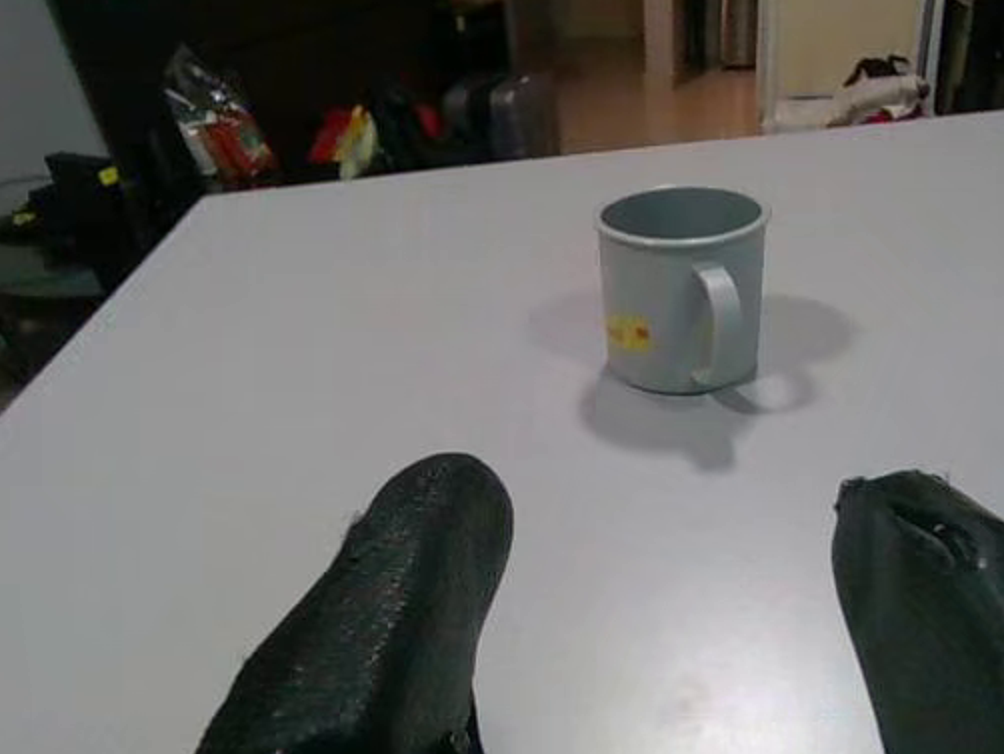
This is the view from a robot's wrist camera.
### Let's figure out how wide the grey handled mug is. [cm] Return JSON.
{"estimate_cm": 7.1}

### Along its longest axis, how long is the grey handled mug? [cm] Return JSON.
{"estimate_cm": 10.4}

